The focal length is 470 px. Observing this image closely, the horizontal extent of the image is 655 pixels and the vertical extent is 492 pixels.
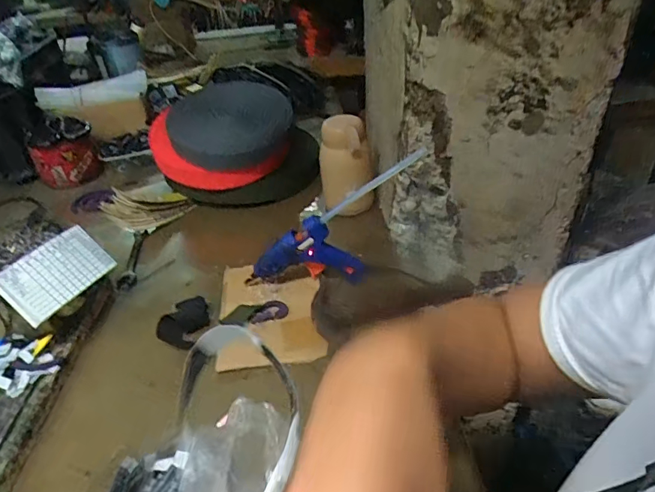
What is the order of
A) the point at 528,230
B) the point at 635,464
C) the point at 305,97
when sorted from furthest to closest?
the point at 305,97 > the point at 528,230 > the point at 635,464

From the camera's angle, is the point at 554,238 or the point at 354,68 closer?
the point at 554,238

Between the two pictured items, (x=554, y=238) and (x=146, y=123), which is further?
(x=146, y=123)

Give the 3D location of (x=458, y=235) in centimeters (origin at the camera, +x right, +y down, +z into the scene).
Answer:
(15.9, -1.3, 57.5)

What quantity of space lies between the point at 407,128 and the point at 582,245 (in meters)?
0.471

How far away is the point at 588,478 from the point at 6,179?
99.8cm

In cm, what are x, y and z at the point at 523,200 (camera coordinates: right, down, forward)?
(22.7, -5.2, 54.7)

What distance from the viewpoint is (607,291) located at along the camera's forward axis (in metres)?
0.264

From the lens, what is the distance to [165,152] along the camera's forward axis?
0.722 meters

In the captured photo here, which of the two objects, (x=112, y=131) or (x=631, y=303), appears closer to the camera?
(x=631, y=303)

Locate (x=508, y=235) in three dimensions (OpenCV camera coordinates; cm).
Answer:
(22.0, -1.3, 57.4)

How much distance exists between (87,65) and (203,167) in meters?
0.890

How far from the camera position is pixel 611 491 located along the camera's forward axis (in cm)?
21.0

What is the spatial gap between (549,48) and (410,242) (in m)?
0.290

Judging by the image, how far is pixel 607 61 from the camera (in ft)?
1.496

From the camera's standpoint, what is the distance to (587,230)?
79.4 centimetres

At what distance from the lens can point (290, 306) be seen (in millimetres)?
554

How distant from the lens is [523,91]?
1.544 feet

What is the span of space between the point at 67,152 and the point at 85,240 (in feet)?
1.334

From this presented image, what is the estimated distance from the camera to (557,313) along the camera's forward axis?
28.9 centimetres

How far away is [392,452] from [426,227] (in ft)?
1.471

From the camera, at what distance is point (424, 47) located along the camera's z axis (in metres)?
0.446

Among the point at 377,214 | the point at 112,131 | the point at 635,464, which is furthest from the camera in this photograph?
the point at 112,131
